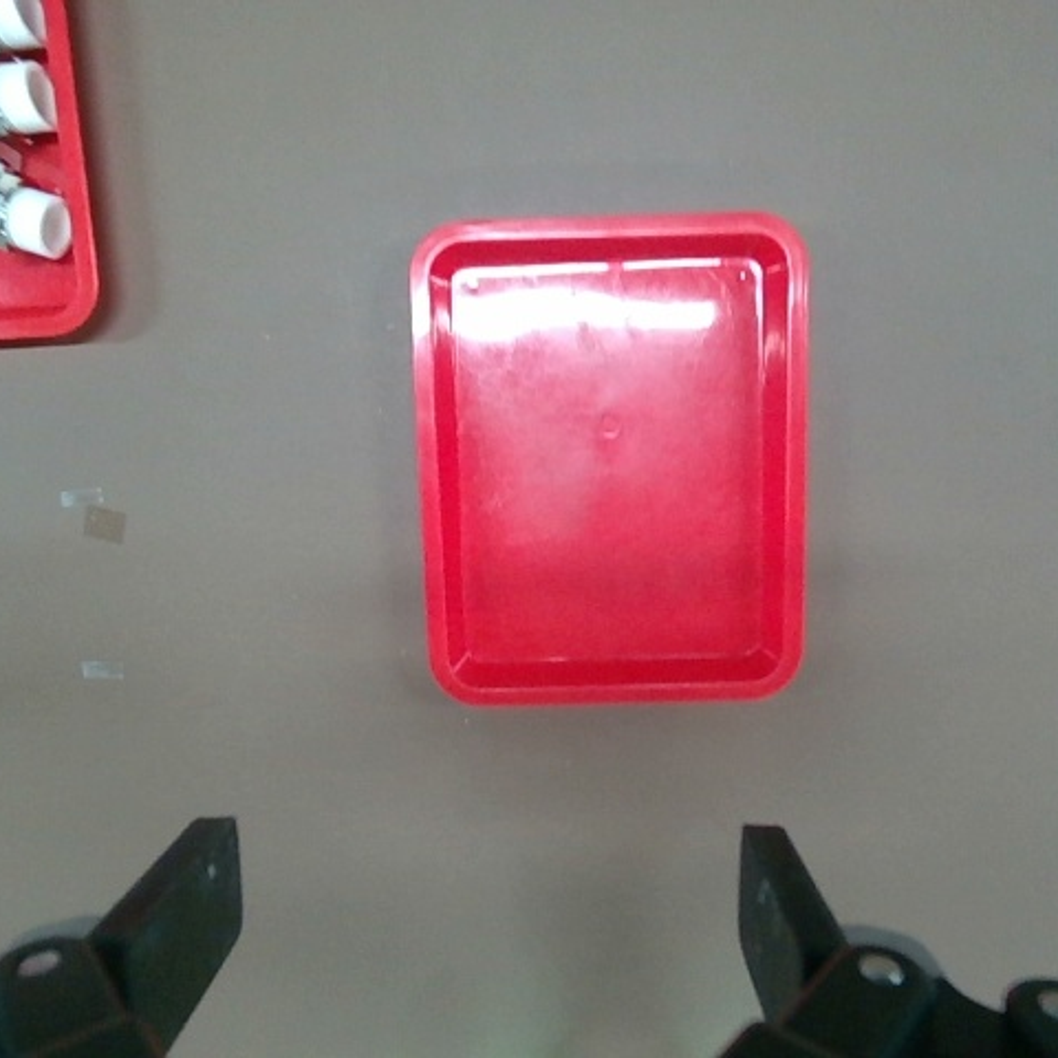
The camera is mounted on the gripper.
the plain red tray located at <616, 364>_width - 10.3in
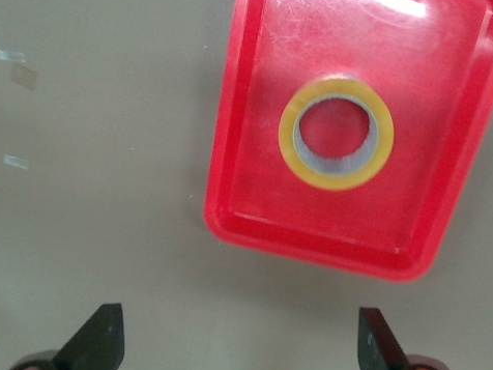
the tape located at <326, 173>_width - 4.4in
